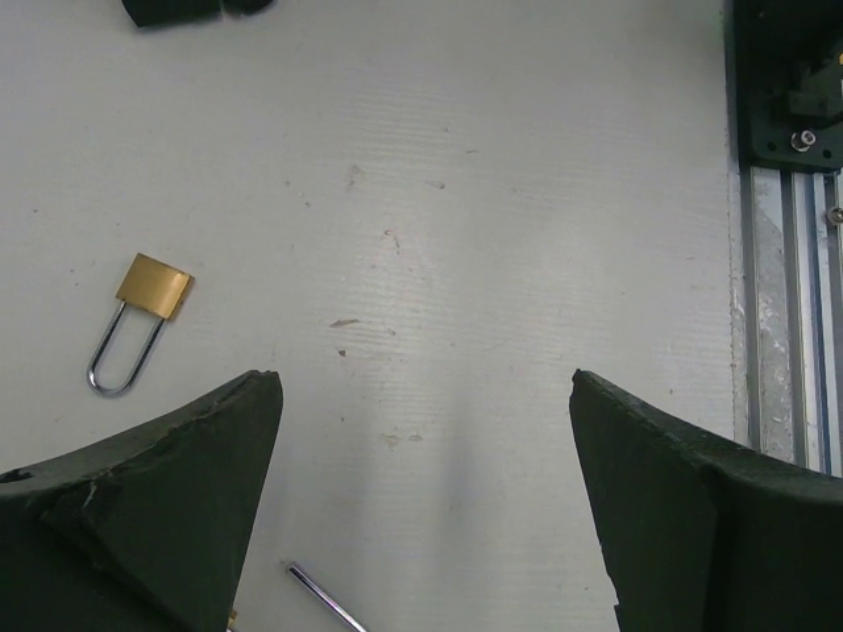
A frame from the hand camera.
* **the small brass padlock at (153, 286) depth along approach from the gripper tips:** 0.098 meters.
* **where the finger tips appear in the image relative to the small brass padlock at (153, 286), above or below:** Below.
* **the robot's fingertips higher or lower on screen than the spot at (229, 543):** Higher.
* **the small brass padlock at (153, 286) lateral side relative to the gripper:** Left.
